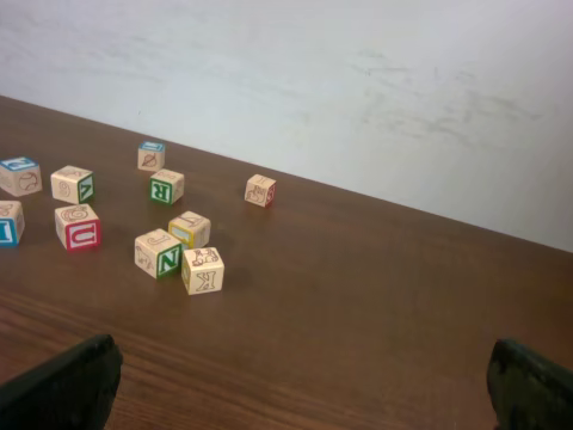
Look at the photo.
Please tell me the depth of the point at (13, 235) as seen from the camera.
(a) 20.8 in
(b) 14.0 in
b
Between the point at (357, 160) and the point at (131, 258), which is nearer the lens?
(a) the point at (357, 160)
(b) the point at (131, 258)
b
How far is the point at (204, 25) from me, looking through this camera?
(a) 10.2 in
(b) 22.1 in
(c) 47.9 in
b
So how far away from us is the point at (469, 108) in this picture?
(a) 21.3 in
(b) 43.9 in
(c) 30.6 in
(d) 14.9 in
a
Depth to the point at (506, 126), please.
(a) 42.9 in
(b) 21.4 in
b
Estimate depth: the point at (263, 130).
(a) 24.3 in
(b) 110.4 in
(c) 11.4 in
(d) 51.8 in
a
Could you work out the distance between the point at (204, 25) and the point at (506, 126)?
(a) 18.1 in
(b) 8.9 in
a
